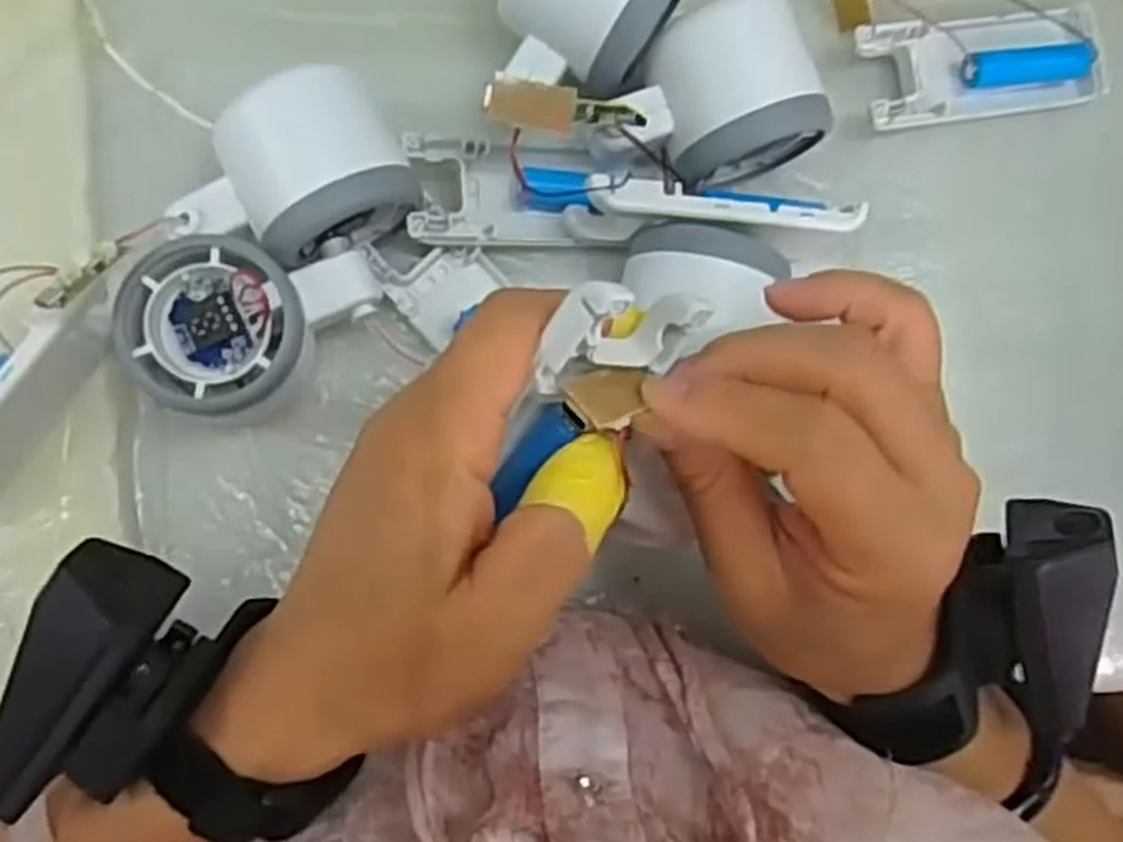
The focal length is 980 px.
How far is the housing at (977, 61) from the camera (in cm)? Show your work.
Opposite edges: (855, 53), (1094, 22)
Actual span ≈ 9.6 cm
Apparent span = √((1094 - 855)² + (53 - 22)²) = 241 px
Distance = focal length × actual span / apparent span = 980 × 9.6 / 241 = 39.0 cm
